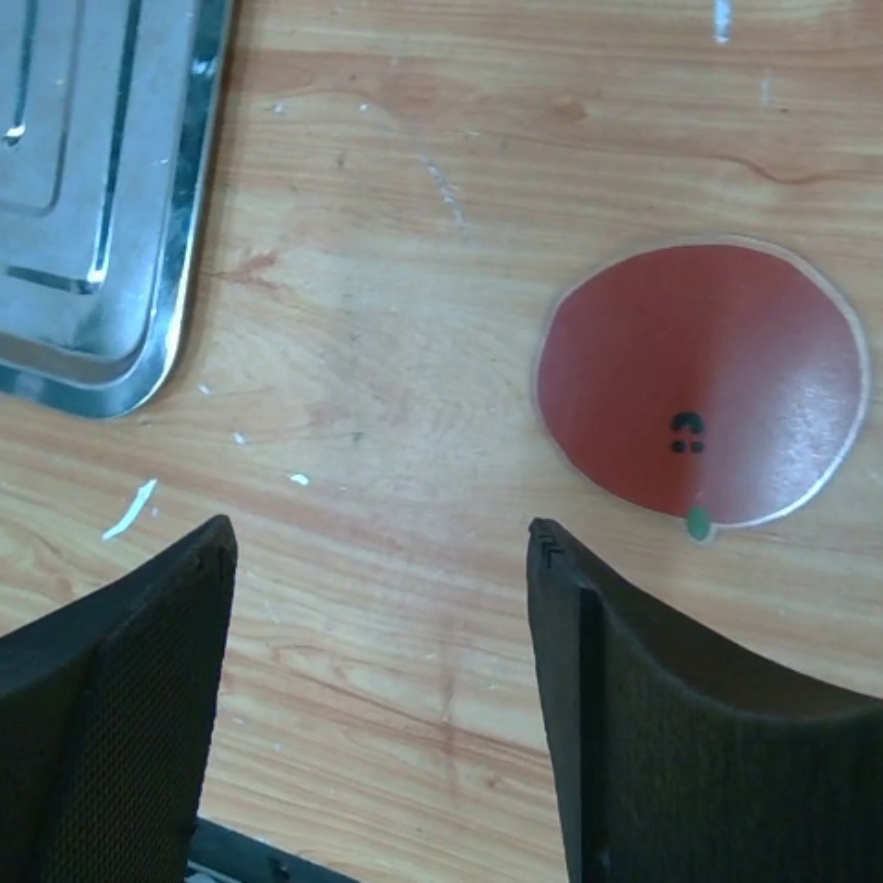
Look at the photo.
Suppose the right side of the image were blacked out. Would the red disc be hidden?
a: no
b: yes
b
If the robot turns its camera a little to the left, does the red disc move toward the middle of the view?
a: yes
b: no
b
